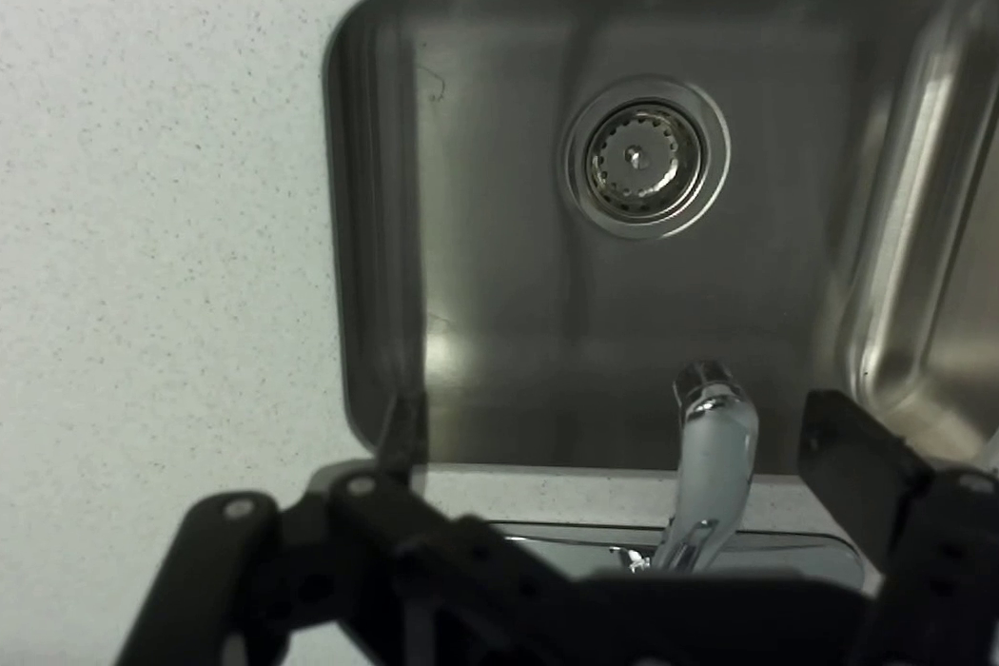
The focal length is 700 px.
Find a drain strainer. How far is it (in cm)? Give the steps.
Pixel: (648, 144)
Edge pixels: (567, 143), (725, 174)
Span in pixels = √((725 - 567)² + (174 - 143)²) = 161 px
Real span ≈ 11.8 cm
Distance from the camera = focal length × real span / span in pixels = 700 × 11.8 / 161 = 51.3 cm
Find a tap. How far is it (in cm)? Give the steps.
Pixel: (715, 405)
Edge pixels: (679, 464), (751, 473)
Span in pixels = √((751 - 679)² + (473 - 464)²) = 73 px
Real span ≈ 2.6 cm
Distance from the camera = focal length × real span / span in pixels = 700 × 2.6 / 73 = 24.9 cm
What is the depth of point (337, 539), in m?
0.111
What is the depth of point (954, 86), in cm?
45.3
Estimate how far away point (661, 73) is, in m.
0.478
